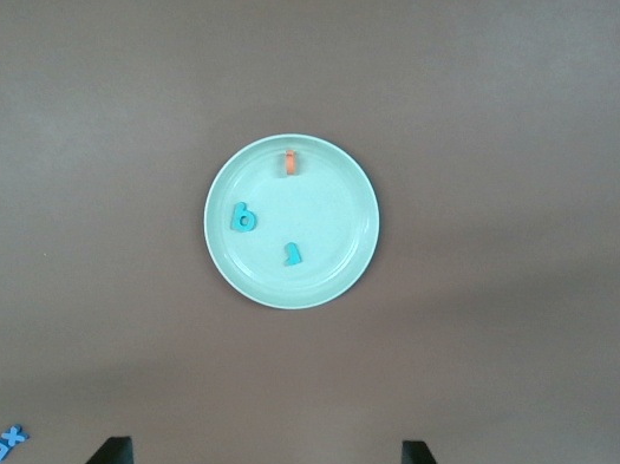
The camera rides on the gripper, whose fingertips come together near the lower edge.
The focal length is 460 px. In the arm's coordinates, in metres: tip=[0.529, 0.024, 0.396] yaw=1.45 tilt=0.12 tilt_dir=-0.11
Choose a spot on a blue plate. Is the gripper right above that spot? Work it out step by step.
Blue plate: pixel (292, 237)
Going straight down, the gripper lands at: (288, 256)
Error right in the picture ≈ 0.004 m
Error up in the picture ≈ 0.023 m
Picture right, in the arm's axes = (cos(yaw), sin(yaw)) = (cos(1.45), sin(1.45)) = (0.121, 0.993)
Picture up, in the arm's axes = (-sin(yaw), cos(yaw)) = (-0.993, 0.121)
Move = error right × picture right + error up × picture up = 0.004 × (0.121, 0.993) + 0.023 × (-0.993, 0.121) = (-0.022, 0.007) m
New position = tip + move = (0.529, 0.024) + (-0.022, 0.007) = (0.507, 0.031) m
Length of the move = √((-0.022)² + 0.007²) = 0.023 m
Lined up (within 0.02 m)? 0.023 ≥ 0.02, so no
